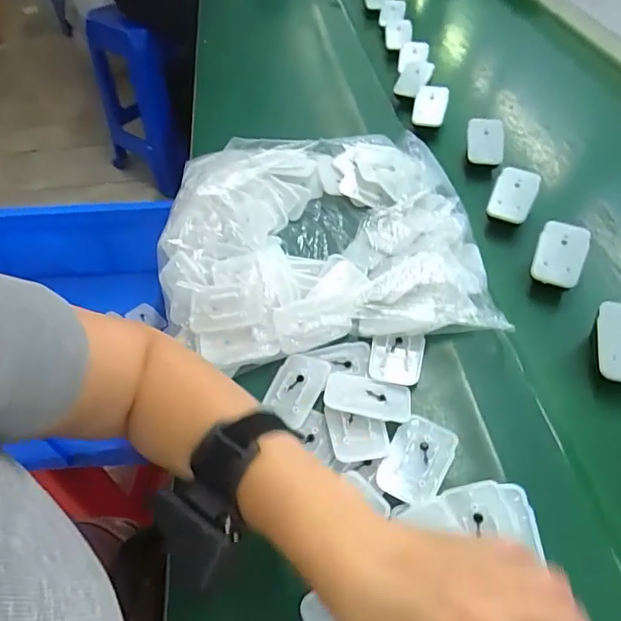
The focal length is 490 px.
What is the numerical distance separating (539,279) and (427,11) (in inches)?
43.57

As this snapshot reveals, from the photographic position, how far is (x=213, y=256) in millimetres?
482

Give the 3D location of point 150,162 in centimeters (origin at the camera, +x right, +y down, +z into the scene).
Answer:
(-52.2, -48.3, 159.1)

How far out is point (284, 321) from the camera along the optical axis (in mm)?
421

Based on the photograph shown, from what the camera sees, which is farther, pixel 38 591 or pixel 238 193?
pixel 238 193

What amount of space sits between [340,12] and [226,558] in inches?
34.35

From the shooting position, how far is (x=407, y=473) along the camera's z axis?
14.11 inches

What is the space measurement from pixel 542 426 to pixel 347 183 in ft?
1.063

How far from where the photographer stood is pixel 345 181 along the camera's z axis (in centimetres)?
56.2

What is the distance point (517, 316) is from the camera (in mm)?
483

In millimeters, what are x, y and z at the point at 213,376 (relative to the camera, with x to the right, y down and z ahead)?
(-66, 45, 329)

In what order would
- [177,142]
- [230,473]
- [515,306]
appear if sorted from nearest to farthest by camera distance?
[230,473], [515,306], [177,142]

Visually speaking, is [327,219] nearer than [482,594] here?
No

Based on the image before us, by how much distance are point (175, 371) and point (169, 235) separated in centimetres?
21.9

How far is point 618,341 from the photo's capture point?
1.282 ft

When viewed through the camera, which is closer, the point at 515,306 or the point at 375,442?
the point at 375,442

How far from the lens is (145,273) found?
804 mm

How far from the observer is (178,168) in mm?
1507

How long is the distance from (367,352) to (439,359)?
66 mm

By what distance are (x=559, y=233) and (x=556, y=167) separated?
0.566ft

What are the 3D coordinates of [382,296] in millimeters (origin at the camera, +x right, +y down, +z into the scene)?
(64, -13, 434)

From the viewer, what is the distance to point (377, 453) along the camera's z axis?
0.369 meters

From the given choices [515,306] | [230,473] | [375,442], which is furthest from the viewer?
[515,306]
